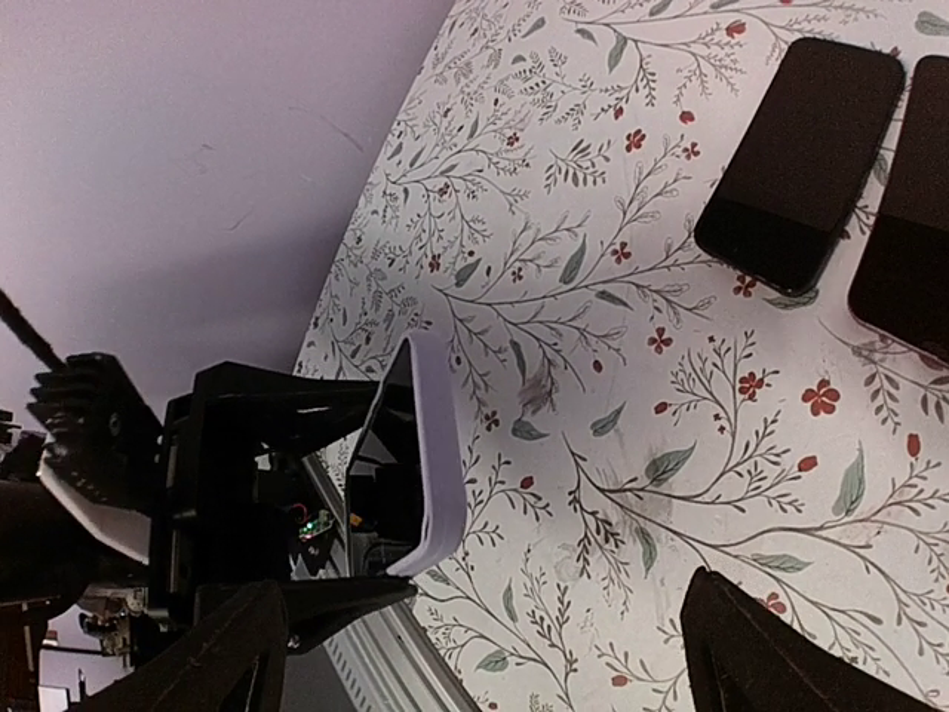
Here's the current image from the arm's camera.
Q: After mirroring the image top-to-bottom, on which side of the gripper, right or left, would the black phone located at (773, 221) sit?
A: Right
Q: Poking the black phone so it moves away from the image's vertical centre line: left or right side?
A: Left
